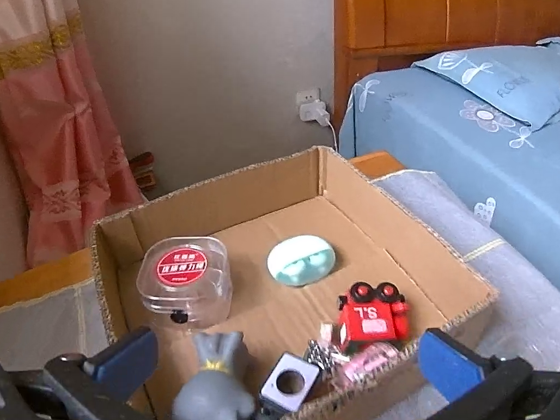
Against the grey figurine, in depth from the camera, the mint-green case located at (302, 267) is farther.
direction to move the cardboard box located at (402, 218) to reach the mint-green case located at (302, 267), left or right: left
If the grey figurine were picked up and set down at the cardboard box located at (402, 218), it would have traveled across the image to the right.
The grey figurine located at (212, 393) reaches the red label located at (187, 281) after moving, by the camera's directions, 31 millimeters left, 61 millimeters up and 72 millimeters forward.
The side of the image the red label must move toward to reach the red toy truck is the right.
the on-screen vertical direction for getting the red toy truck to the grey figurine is down
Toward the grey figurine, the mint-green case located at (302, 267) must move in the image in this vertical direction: down.
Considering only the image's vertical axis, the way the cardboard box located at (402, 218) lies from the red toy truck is up.
